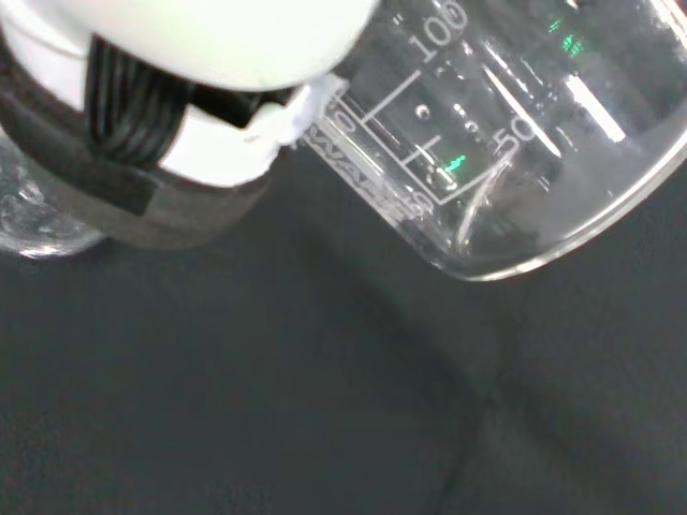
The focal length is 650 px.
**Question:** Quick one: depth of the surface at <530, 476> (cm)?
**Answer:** Looks like 32.5 cm.

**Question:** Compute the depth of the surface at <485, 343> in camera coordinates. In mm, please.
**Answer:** The surface at <485, 343> sits about 331 mm away.

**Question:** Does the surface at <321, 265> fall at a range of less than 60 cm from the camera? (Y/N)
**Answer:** Y.

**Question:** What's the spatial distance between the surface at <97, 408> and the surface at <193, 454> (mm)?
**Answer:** ~39 mm

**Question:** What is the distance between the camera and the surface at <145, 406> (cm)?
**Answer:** About 23.7 cm.

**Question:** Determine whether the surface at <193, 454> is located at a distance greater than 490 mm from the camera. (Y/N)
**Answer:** N.

